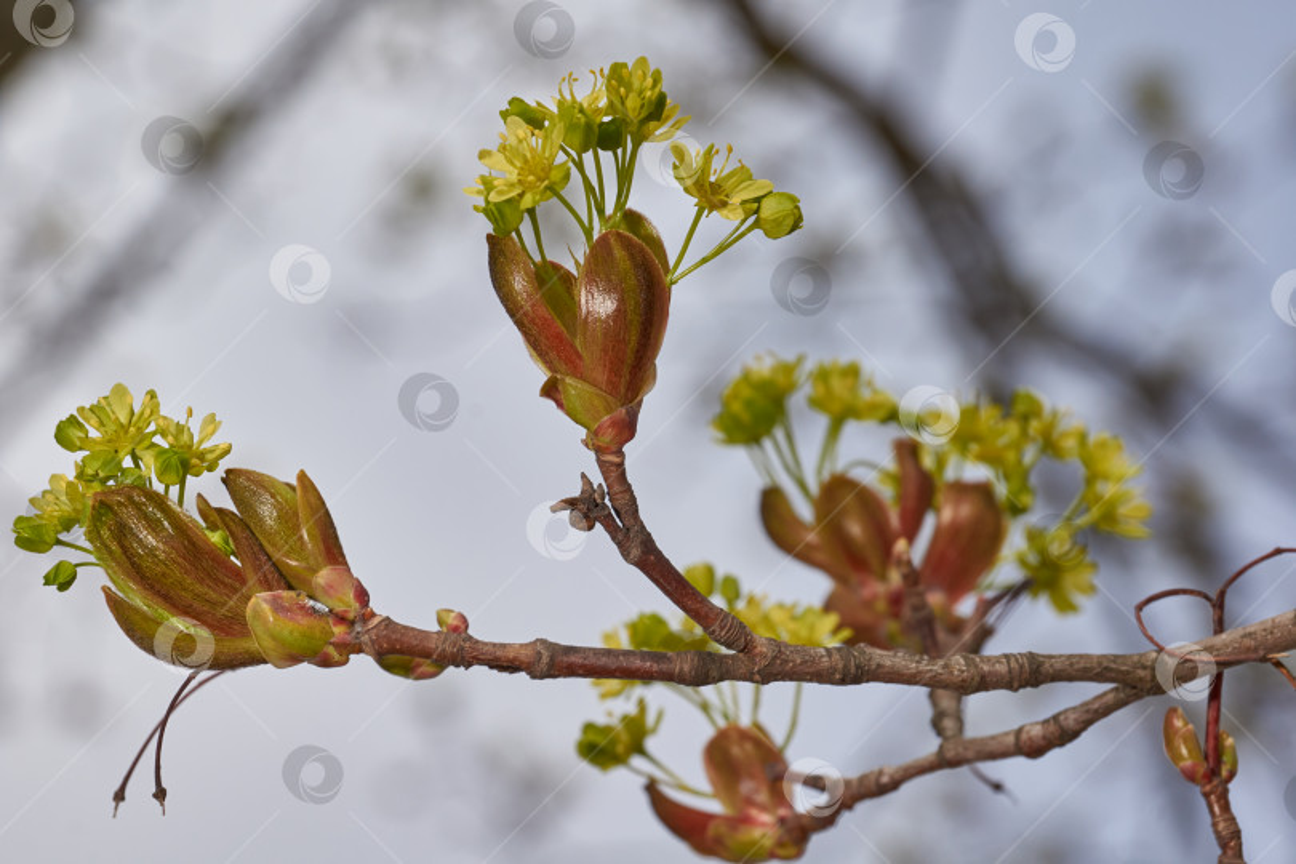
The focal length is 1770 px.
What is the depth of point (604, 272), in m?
0.184
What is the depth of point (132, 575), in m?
0.190
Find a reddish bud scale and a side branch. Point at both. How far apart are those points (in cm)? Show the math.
Reddish bud scale: at (591, 324), depth: about 18.6 cm
Side branch: at (988, 748), depth: about 23.4 cm
Offset across the image: about 7.4 cm
Depth offset = 23.4 - 18.6 = 4.8 cm
Distance = sqrt(offset across the image^2 + depth offset^2) = sqrt(7.4^2 + 4.8^2) = 8.8 cm
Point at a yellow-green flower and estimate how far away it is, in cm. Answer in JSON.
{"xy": [111, 424], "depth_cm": 19.5}
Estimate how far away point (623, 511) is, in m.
0.187
